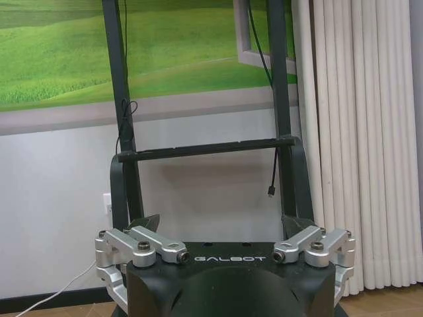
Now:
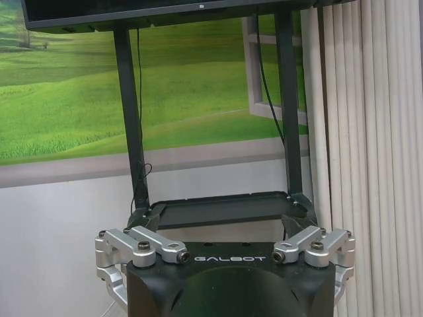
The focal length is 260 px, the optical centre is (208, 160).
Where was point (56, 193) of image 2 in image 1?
[39, 143]
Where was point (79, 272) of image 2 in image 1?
[63, 226]
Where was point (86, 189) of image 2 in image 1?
[70, 139]
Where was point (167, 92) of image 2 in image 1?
[154, 39]
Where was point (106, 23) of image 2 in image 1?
out of view
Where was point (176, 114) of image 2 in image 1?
[164, 61]
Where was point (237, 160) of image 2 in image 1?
[226, 110]
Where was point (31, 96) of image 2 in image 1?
[12, 40]
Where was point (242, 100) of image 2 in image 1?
[231, 48]
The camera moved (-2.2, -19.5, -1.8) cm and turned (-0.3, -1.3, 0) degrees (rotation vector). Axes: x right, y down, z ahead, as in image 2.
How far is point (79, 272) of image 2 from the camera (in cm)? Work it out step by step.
Same point in image 1: (63, 226)
Lens distortion: small
Without the rotation = (63, 226) rotated by (0.3, 1.3, 0) degrees = (71, 224)
Disparity in y = 224 − 272 = -48 px
Pixels from centre = 224 − 160 = 64 px
Depth = (focal length × move down − pixels from centre × move ahead) / disparity = (260 × (-19.5) − 64 × (-1.8)) / (-48) = (-5070 − (-115.2)) / (-48) = -4954.8 / (-48) = 103.2 cm
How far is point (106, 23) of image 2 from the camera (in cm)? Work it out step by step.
Same point in image 1: out of view, so can't triangulate
Estimated depth ≈ 71.1 cm
